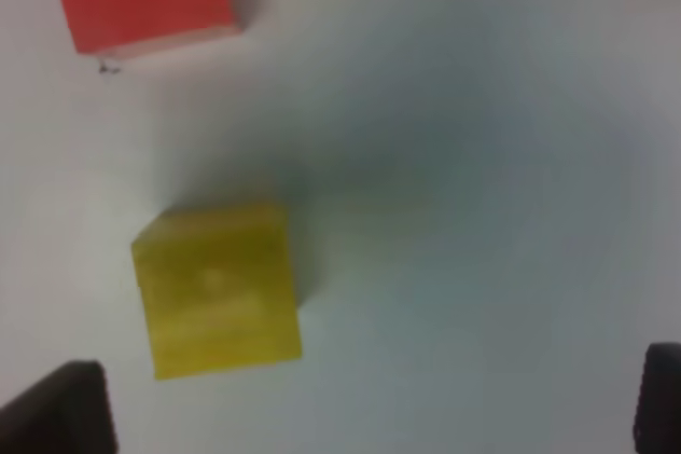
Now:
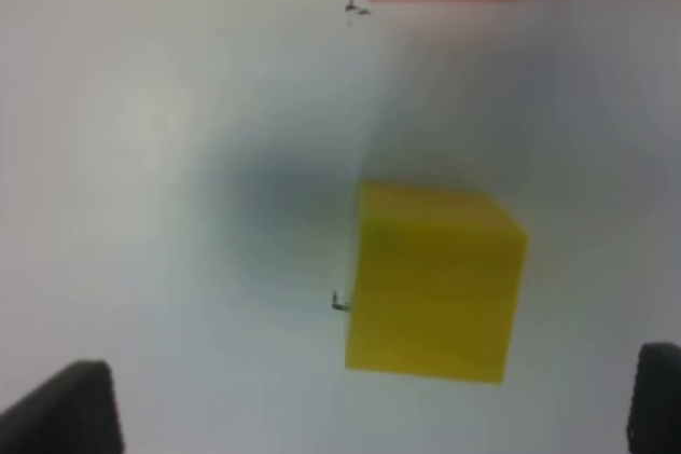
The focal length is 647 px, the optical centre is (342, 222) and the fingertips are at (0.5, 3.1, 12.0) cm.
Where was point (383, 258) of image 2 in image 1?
[164, 278]
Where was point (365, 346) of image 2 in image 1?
[170, 357]
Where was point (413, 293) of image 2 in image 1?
[197, 302]
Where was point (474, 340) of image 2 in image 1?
[265, 326]
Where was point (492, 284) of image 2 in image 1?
[265, 275]
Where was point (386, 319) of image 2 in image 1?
[181, 330]
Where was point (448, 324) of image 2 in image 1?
[237, 319]
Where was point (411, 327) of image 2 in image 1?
[204, 331]
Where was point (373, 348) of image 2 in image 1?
[178, 357]
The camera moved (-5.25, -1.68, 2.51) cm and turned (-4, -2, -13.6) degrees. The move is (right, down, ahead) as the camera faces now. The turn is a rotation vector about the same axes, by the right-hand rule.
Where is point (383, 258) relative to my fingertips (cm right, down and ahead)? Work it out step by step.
Match in image 1: (164, 278)
Lens distortion: small
Without the rotation = (164, 278) rotated by (4, 2, 13.6) degrees = (185, 193)
Parallax in x = 185 − 383 = -198 px
Pixels from centre = 185 − 342 = -157 px
Depth = (focal length × move right − pixels from centre × move ahead) ÷ parallax = (647 × (-5.25) − (-157) × 2.51) ÷ (-198) = (-3396.75 − (-394.07)) ÷ (-198) = -3002.68 ÷ (-198) = 15.2 cm
Right of the camera = (x − centre x) × depth ÷ focal length = (383 − 342) × 15.2 ÷ 647 = 1.0 cm
Down from the camera = (y − centre y) × depth ÷ focal length = (258 − 222) × 15.2 ÷ 647 = 0.8 cm
From the fingertips = (right, down, depth) − fingertips = (1.0, 0.8, 15.2) − (0.5, 3.1, 12.0) = (0.5, -2.3, 3.2) cm
Between the fingers? no
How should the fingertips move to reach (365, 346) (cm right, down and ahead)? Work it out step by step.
Match in image 1: (170, 357)
Lens distortion: small
Without the rotation = (170, 357) rotated by (4, 2, 13.6) degrees = (174, 269)
Parallax in x = 174 − 365 = -191 px
Pixels from centre = 174 − 342 = -168 px
Depth = (focal length × move right − pixels from centre × move ahead) ÷ parallax = (647 × (-5.25) − (-168) × 2.51) ÷ (-191) = (-3396.75 − (-421.68)) ÷ (-191) = -2975.07 ÷ (-191) = 15.6 cm
Right of the camera = (x − centre x) × depth ÷ focal length = (365 − 342) × 15.6 ÷ 647 = 0.6 cm
Down from the camera = (y − centre y) × depth ÷ focal length = (346 − 222) × 15.6 ÷ 647 = 3.0 cm
From the fingertips = (right, down, depth) − fingertips = (0.6, 3.0, 15.6) − (0.5, 3.1, 12.0) = (0.1, -0.1, 3.6) cm
Between the fingers? no
